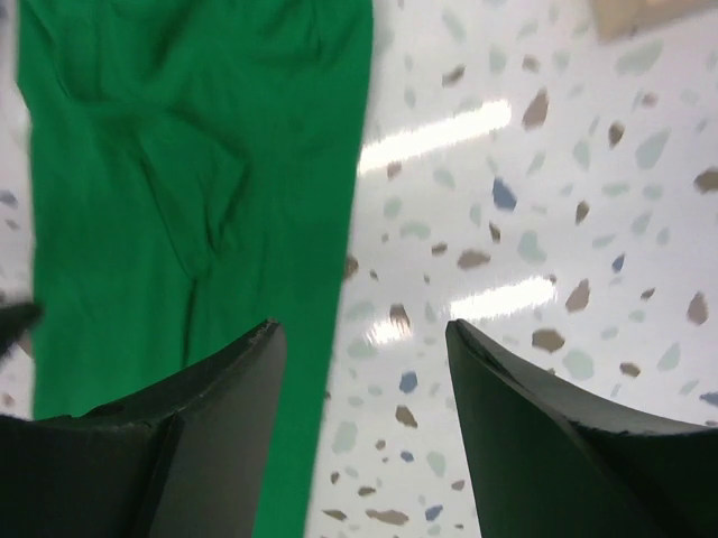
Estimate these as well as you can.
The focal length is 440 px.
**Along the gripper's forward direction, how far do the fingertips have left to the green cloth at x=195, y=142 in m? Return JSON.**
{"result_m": 0.158}

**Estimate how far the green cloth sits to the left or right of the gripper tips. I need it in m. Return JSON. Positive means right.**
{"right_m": -0.107}

